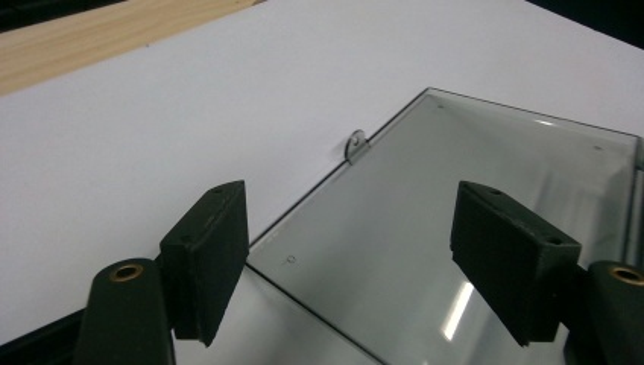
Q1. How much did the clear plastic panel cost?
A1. The photo can't show what the clear panel cost.

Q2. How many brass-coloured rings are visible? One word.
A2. Two

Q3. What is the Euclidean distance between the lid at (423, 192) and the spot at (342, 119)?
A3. about 6.9 cm

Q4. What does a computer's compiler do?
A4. Translates source code into machine code

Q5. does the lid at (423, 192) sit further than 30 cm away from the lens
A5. no

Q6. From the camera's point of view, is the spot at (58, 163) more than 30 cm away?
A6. no

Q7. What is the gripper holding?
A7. The gripper isn't holding anything; its jaws are open and empty.

